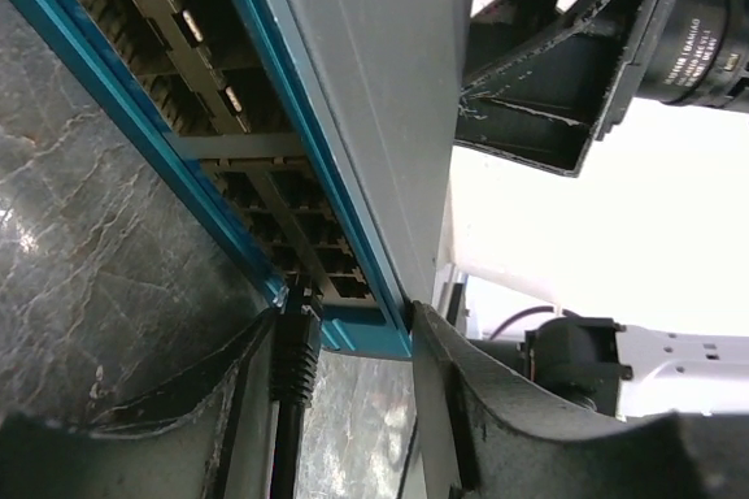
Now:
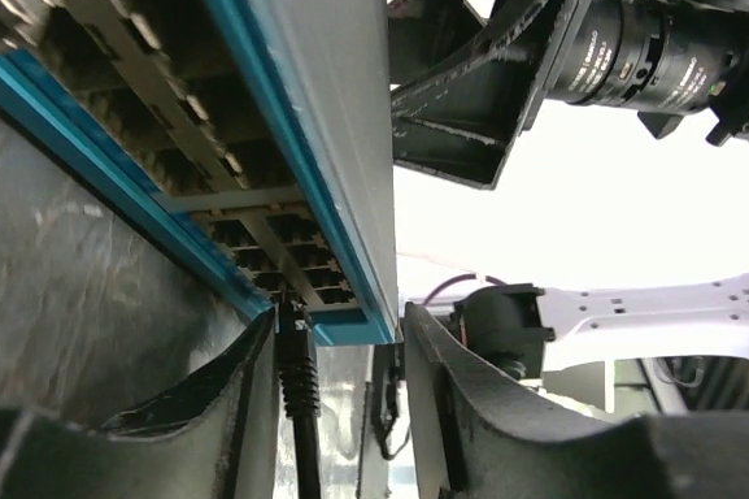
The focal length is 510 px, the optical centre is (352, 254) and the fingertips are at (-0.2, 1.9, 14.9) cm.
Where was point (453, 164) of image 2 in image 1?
[536, 151]
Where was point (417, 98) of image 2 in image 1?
[499, 77]
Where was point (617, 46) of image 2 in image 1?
[722, 35]
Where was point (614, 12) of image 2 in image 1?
[719, 0]
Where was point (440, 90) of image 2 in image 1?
[523, 70]
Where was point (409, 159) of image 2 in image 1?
[488, 143]
